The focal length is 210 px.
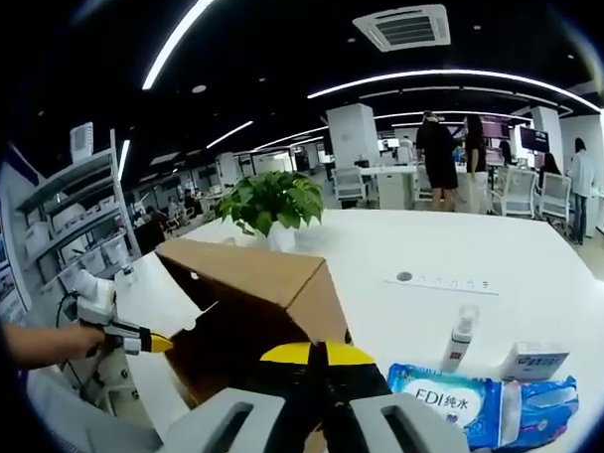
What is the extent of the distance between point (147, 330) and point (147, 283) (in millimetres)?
649

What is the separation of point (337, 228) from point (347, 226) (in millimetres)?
49

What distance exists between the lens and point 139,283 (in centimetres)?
75.8

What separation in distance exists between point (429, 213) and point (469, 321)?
2.717 feet

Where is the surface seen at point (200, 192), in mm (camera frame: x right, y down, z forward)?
(-3153, -1097, 5900)

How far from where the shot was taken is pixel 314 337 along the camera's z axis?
100 millimetres

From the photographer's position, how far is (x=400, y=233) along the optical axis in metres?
0.71

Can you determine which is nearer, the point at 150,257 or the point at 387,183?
the point at 150,257

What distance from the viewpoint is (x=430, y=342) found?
0.27 meters

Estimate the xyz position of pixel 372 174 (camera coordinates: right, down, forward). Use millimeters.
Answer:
(1040, -800, 2969)

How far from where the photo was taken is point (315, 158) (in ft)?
19.12

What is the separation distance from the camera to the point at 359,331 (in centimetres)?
34.2

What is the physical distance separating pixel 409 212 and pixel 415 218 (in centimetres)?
10.3

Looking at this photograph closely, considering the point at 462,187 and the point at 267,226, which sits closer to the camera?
the point at 267,226

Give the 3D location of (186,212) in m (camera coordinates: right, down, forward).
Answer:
(-3.170, -0.441, 5.118)

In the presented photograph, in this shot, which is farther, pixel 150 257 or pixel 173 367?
pixel 150 257

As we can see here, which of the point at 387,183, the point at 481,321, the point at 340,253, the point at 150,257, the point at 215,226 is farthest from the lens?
the point at 387,183

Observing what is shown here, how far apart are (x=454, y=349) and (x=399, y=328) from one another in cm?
14.5

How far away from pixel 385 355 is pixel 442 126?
108.94 inches

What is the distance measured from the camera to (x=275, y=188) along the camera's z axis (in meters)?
0.66

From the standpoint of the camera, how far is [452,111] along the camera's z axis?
422.2 centimetres

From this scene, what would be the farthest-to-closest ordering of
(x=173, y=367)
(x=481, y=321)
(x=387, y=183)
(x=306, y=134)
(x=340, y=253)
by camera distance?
(x=306, y=134)
(x=387, y=183)
(x=340, y=253)
(x=481, y=321)
(x=173, y=367)

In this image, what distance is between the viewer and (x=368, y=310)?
1.280 feet
